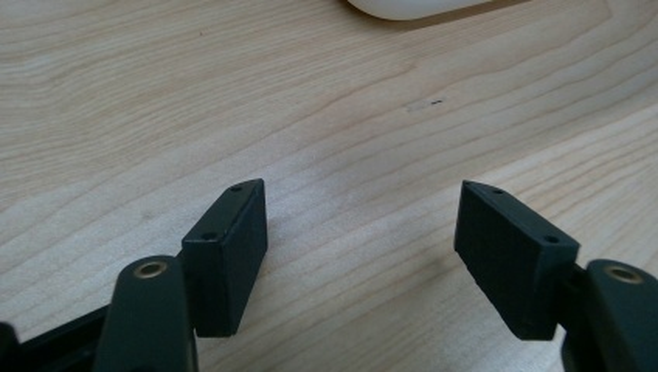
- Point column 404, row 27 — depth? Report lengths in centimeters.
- About 16 centimeters.
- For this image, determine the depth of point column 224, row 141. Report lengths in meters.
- About 0.12 meters.
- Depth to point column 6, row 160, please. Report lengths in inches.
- About 4 inches.
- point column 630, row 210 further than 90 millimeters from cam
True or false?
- True.
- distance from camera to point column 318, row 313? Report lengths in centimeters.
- About 10 centimeters.
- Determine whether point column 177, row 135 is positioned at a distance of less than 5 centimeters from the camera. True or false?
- False.
